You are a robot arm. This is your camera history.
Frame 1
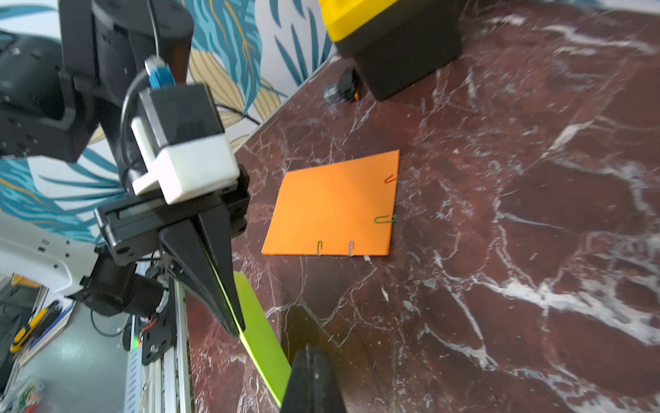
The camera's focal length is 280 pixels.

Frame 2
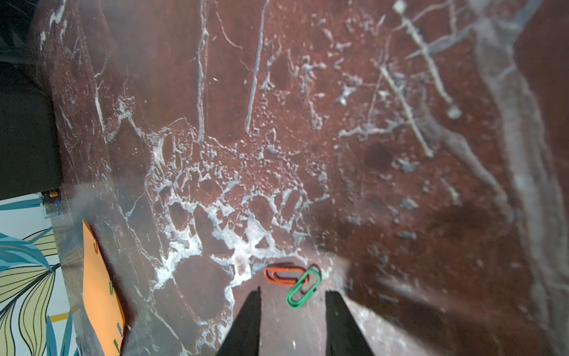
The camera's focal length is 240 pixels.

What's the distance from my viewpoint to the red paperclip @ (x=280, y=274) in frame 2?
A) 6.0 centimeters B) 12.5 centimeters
B) 12.5 centimeters
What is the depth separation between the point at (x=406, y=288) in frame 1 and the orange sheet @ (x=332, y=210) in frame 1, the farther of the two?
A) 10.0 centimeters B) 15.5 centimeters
A) 10.0 centimeters
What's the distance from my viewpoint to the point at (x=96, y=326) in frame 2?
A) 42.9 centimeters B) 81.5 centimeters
A) 42.9 centimeters
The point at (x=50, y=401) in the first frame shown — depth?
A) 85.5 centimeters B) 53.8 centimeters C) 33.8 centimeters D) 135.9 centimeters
B) 53.8 centimeters
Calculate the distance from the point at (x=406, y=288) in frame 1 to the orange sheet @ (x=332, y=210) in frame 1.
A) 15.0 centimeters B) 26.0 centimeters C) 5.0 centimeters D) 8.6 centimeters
A) 15.0 centimeters
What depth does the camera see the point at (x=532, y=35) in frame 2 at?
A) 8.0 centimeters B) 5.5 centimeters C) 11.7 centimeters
B) 5.5 centimeters
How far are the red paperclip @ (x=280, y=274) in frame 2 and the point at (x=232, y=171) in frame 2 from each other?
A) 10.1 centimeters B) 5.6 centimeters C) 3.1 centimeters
B) 5.6 centimeters
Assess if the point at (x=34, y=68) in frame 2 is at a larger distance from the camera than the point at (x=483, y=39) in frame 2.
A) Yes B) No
A) Yes
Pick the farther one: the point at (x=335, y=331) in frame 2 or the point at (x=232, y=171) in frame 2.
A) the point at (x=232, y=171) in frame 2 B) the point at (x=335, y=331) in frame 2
A) the point at (x=232, y=171) in frame 2
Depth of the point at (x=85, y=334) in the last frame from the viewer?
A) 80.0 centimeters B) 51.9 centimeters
B) 51.9 centimeters
